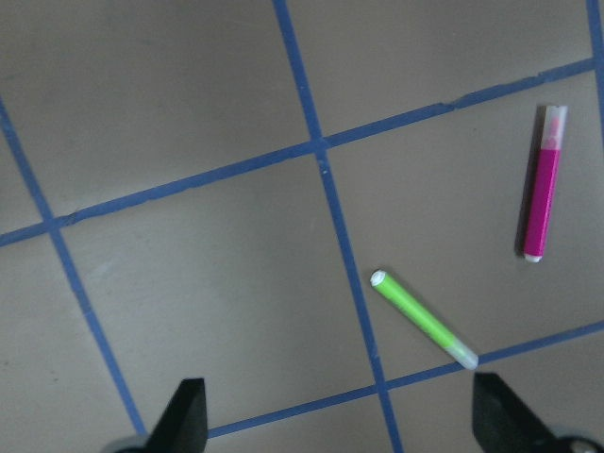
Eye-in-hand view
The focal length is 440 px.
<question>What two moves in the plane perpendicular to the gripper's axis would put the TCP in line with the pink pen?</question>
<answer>I'd say 19.0 centimetres right and 6.6 centimetres up.</answer>
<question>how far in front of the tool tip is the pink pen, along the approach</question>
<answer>21.9 centimetres in the pointing direction.</answer>
